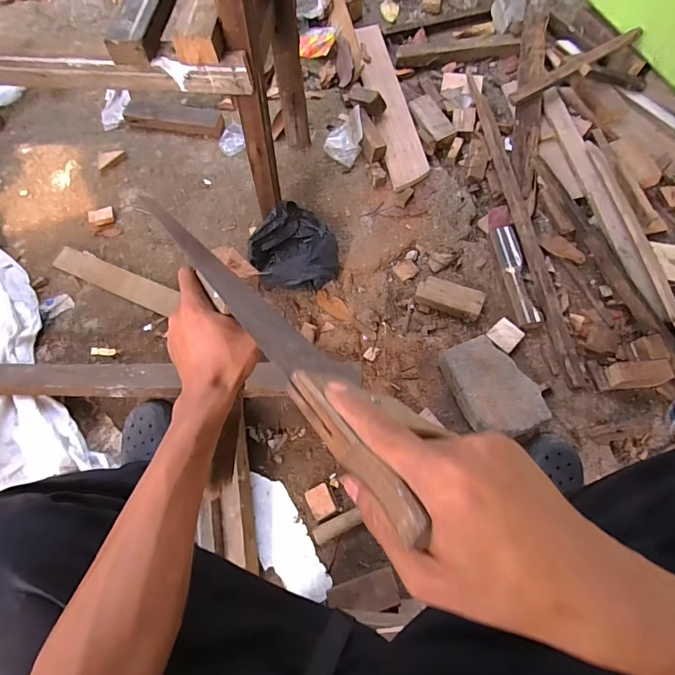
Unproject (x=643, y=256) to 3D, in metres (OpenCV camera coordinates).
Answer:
(0.650, -0.173, 0.881)

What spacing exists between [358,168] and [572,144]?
20.68 inches

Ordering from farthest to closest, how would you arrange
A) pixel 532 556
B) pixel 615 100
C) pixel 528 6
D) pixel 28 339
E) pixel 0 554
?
pixel 528 6
pixel 615 100
pixel 28 339
pixel 0 554
pixel 532 556

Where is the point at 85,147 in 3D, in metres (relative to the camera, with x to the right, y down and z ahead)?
(-0.693, -0.524, 1.143)

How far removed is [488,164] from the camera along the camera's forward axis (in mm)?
1053

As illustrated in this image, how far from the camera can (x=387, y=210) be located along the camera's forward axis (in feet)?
3.350

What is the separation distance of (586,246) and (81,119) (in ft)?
4.529

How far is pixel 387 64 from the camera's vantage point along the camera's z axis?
3.907 feet

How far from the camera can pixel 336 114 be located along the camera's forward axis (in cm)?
116.2

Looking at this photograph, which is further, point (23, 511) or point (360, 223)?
point (360, 223)

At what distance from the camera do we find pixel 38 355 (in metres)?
0.905

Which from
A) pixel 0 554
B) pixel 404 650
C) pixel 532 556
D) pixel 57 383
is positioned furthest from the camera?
pixel 57 383

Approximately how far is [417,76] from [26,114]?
1134 millimetres

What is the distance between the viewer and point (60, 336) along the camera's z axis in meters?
0.921

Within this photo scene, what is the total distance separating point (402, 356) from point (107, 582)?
681 mm

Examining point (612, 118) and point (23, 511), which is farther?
point (612, 118)

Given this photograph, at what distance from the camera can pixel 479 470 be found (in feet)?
0.604

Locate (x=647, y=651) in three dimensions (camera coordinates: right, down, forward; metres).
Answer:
(0.136, 0.138, 0.182)

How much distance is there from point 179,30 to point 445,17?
106.7 cm

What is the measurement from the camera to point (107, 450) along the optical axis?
0.825 metres

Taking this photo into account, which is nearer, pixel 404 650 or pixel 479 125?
pixel 404 650

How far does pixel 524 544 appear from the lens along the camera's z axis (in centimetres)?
17.6

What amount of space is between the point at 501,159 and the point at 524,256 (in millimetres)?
268
